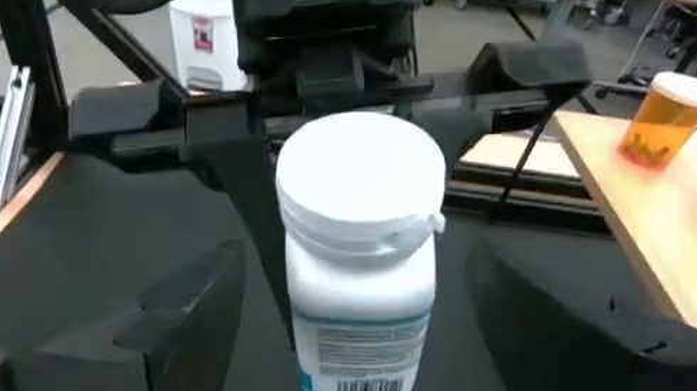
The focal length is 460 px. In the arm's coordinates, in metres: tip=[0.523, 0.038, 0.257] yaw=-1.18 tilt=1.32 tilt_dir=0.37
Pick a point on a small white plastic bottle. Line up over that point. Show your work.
Small white plastic bottle: at (362, 166)
Spot straight below the gripper: (353, 254)
Error right in the picture ≈ 0.000 m
Error up in the picture ≈ 0.012 m
Picture right, in the arm's axes = (cos(yaw), sin(yaw)) = (cos(-1.18), sin(-1.18)) = (0.381, -0.925)
Picture up, in the arm's axes = (-sin(yaw), cos(yaw)) = (0.925, 0.381)
Move = error right × picture right + error up × picture up = 0.000 × (0.381, -0.925) + 0.012 × (0.925, 0.381) = (0.011, 0.005) m
Goal = tip + move = (0.523, 0.038) + (0.011, 0.005) = (0.534, 0.043) m
Length of the move = √(0.011² + 0.005²) = 0.012 m
Already lined up (within 0.02 m)? 0.012 < 0.02, so yes
